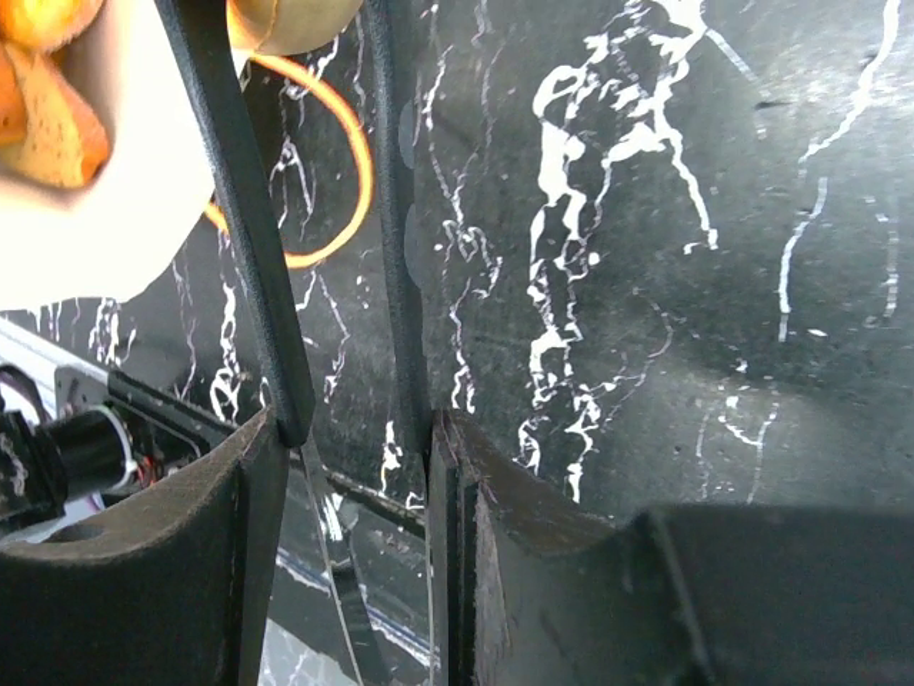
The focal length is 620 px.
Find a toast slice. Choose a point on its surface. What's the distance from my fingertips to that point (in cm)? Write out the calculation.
Where the fingertips would meet: pixel (359, 421), depth ≈ 14.9 cm
Toast slice: pixel (62, 150), depth ≈ 31.4 cm
Ahead = object depth - fingertip depth = 31.4 - 14.9 = 16.5 cm
Right of the fingertips ≈ -16.1 cm
Down from the fingertips ≈ -11.9 cm
Distance = √(ahead² + right² + down²) = √(16.5² + (-16.1)² + (-11.9)²) = 25.9 cm
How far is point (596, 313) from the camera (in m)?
0.25
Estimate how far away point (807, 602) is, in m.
0.03
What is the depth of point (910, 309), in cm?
18.9
